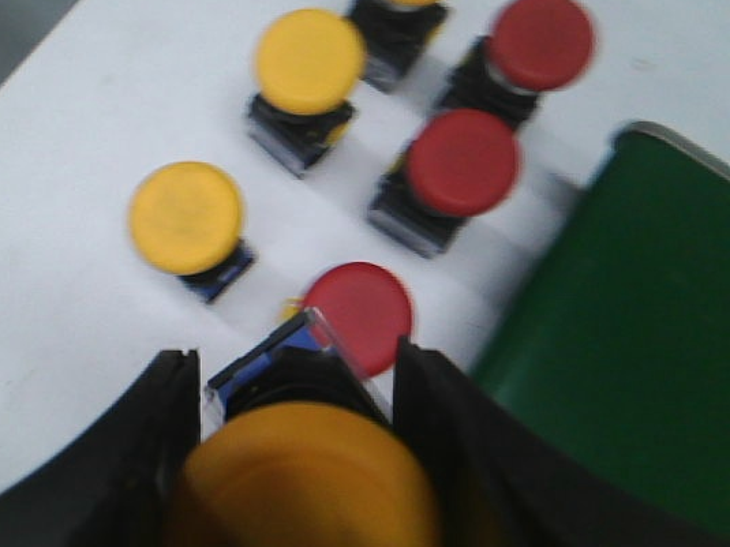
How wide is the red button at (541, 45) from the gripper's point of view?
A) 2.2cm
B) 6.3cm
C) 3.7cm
C
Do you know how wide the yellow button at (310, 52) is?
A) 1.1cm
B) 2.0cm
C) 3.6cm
C
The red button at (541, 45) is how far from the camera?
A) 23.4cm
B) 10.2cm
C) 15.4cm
A
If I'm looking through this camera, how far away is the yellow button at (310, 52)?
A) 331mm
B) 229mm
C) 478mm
B
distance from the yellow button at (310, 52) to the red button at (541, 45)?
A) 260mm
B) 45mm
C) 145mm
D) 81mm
D
